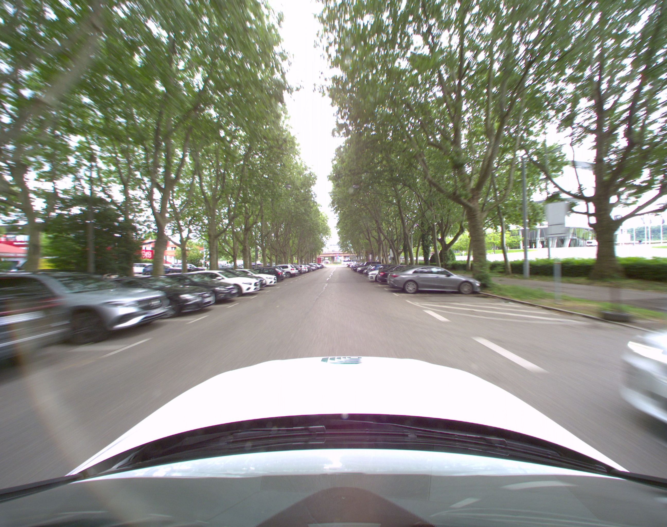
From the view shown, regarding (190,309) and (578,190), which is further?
(578,190)

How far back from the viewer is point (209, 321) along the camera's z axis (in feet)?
23.4

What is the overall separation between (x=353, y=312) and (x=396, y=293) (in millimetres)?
5315

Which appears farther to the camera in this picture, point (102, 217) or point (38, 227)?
point (102, 217)

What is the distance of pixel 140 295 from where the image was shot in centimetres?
621

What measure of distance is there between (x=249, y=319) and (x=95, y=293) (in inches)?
137

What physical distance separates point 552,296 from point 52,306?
14.8 m

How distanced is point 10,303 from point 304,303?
7.04m

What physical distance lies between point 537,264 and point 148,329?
24825 millimetres

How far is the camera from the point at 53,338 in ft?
13.1

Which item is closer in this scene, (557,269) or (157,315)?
(157,315)

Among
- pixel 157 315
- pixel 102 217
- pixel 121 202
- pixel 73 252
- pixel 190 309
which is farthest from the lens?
pixel 121 202

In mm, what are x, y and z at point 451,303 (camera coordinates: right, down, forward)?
(4242, 1529, 9325)

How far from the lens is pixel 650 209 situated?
43.2 feet

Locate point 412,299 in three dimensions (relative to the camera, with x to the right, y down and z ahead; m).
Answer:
(3.01, 1.53, 10.17)

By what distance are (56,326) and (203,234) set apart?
1721 inches

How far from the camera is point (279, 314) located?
763cm

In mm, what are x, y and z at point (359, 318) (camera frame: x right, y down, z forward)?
(564, 1516, 6757)

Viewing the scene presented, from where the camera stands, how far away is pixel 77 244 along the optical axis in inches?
697

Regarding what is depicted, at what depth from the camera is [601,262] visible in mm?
13947

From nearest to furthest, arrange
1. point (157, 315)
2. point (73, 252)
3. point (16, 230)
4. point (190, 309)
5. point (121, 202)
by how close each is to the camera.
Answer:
point (157, 315) < point (190, 309) < point (73, 252) < point (121, 202) < point (16, 230)

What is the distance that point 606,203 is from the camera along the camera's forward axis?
45.7 ft

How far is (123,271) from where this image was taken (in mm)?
19637
